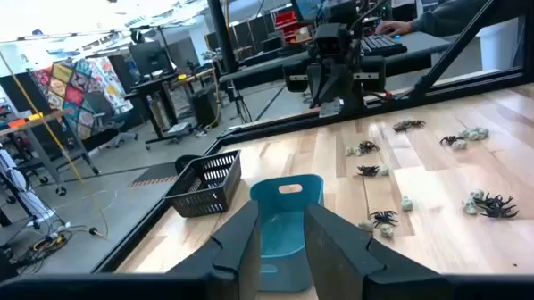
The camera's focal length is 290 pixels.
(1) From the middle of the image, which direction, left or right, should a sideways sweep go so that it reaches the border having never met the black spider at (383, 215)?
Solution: Left.
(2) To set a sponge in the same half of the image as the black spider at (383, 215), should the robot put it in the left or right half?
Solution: Right.
